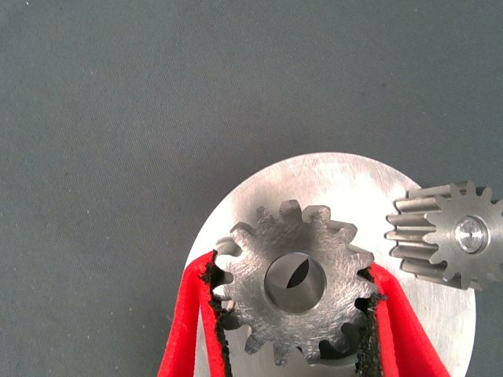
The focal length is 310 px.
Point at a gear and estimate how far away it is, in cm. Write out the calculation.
Location: (304, 314)
Edges: (257, 210), (335, 350)
Apparent size = √((335 − 257)² + (350 − 210)²) = 160 px
Actual size ≈ 4.0 cm
Distance = focal length × actual size / apparent size = 310 × 4.0 / 160 = 7.8 cm
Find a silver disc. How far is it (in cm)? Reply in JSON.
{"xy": [360, 188], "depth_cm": 13.2}
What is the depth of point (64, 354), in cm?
11.5
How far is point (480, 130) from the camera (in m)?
0.160
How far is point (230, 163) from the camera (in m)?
0.135
